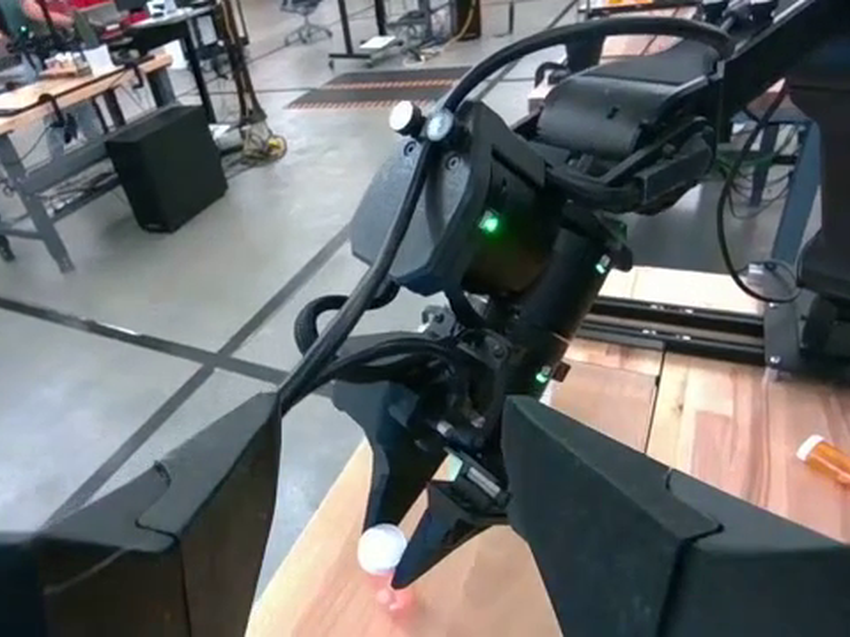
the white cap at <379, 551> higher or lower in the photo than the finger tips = Lower
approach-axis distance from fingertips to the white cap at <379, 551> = 149mm
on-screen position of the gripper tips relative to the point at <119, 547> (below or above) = Above
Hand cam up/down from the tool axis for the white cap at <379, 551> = Down
